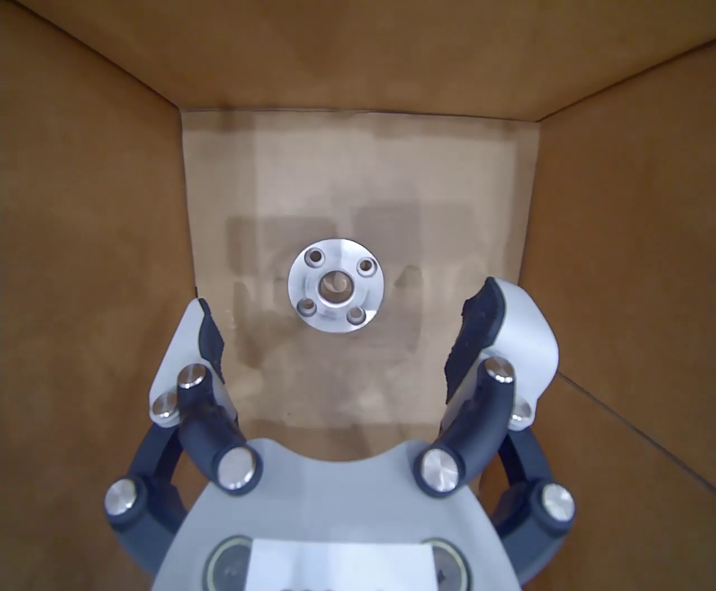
The distance between the lens and the spot at (304, 526) is 49 mm.
Relative to the camera, the spot at (610, 534) sits at a depth of 100 mm.
When the spot at (76, 314) and the spot at (254, 143) are compared by distance to the camera, the closer is the spot at (76, 314).
